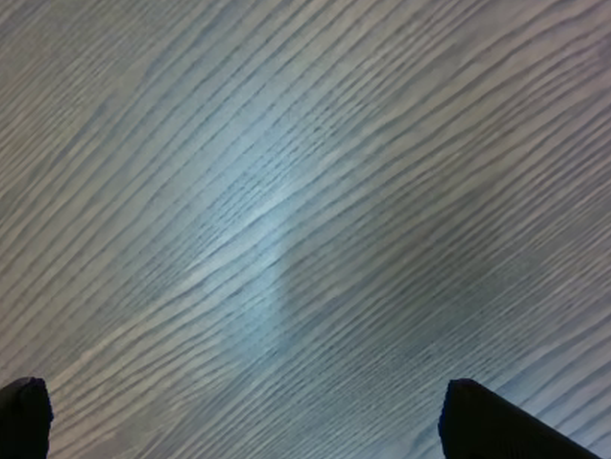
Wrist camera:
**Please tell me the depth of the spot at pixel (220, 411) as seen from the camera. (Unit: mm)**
307 millimeters

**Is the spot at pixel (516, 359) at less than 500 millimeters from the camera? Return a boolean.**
true

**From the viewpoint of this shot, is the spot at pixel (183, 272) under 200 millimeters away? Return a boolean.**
false

